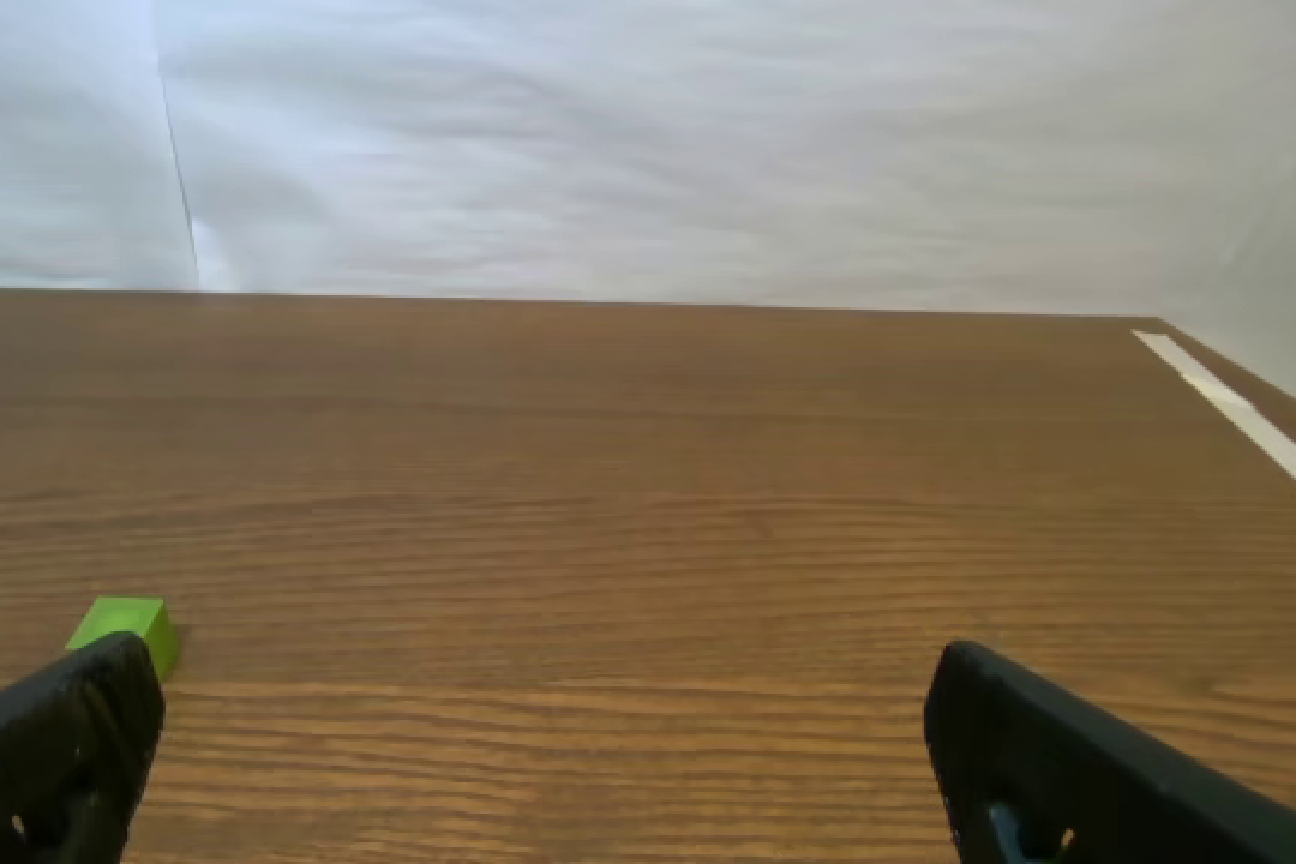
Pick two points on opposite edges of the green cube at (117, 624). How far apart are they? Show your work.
True span ≈ 3.4 cm
Opposite edges: (86, 614), (175, 644)
Span in the image = √((175 − 86)² + (644 − 614)²) = 94 px
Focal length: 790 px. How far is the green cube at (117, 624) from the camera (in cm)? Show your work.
Distance = focal length × true span / span in the image = 790 × 3.4 / 94 = 28.6 cm
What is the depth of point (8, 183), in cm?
58.0
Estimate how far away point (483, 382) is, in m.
0.524
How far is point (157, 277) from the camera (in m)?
0.624
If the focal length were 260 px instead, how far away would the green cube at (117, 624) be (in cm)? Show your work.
Distance = focal length × true span / span in the image = 260 × 3.4 / 94 = 9.4 cm
